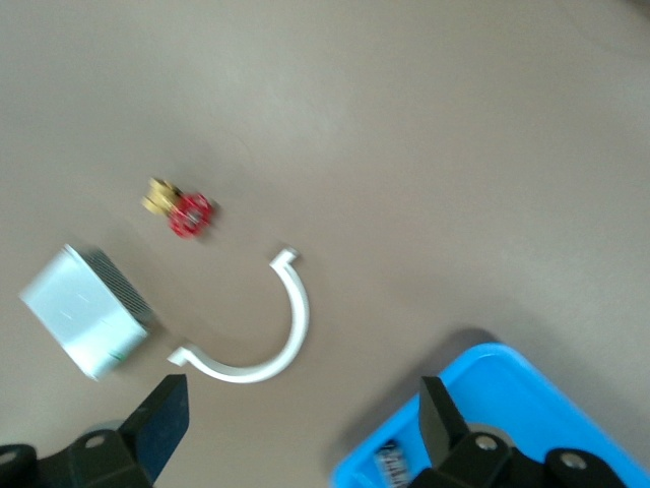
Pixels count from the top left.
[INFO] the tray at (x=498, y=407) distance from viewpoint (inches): 17.2
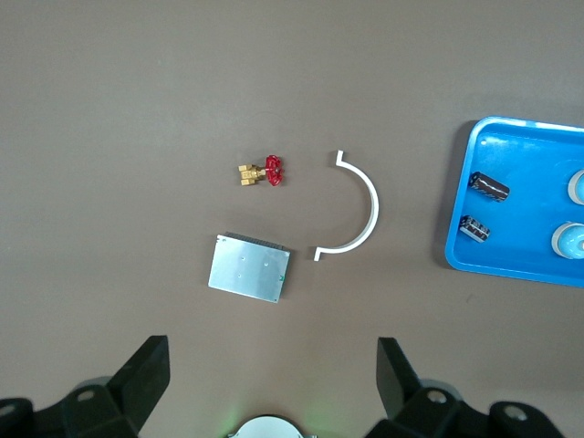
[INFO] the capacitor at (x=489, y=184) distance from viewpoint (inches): 23.2
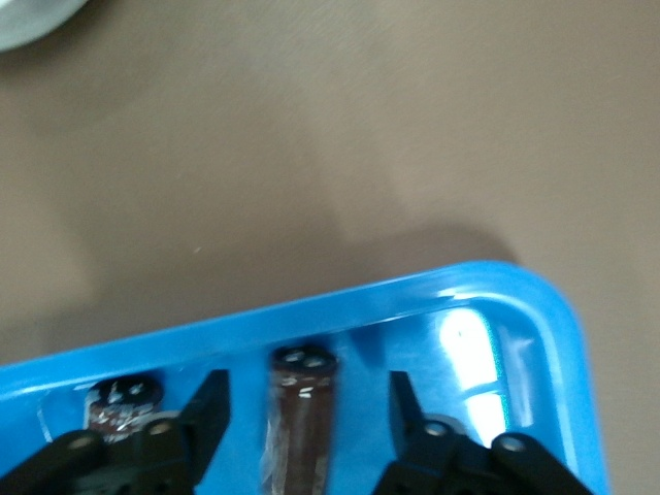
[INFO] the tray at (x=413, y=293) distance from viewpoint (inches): 5.5
